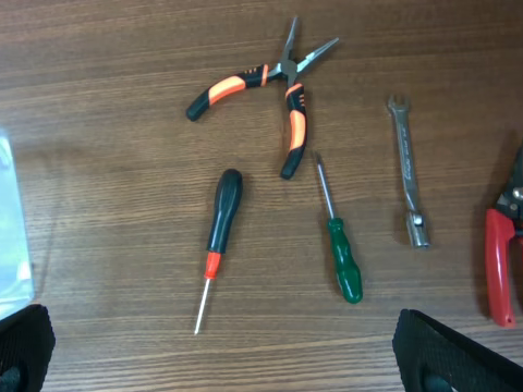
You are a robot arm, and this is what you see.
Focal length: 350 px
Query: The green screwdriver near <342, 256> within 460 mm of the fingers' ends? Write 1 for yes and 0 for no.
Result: 1
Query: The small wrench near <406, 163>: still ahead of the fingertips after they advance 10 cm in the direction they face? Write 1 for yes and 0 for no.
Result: 1
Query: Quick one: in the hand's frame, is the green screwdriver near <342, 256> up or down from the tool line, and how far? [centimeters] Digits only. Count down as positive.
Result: 10.3
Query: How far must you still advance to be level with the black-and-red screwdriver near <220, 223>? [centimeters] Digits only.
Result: 20.1
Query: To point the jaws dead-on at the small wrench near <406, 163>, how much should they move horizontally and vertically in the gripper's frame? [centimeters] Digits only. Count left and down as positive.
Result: (-17.0, 3.8)
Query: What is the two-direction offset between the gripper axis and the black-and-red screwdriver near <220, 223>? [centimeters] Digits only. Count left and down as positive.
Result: (0.3, 8.1)
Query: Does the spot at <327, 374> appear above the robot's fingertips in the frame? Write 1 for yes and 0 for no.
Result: 0
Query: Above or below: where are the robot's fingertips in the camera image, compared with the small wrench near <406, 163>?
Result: below
